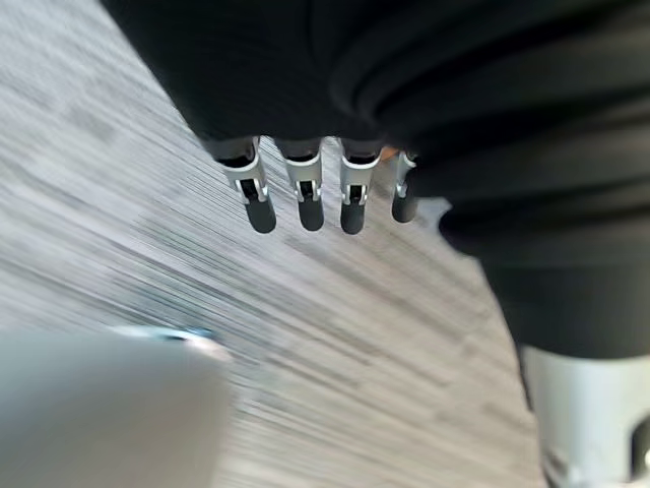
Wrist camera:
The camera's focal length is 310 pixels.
deeper object, point (403, 286) vs point (365, 125) ... Point (403, 286).
depth to point (119, 225) ... 55.7cm.
point (273, 250) or point (229, 130) farther away ... Point (273, 250).
point (308, 397) to point (242, 46) depth separation ... 67.3cm.
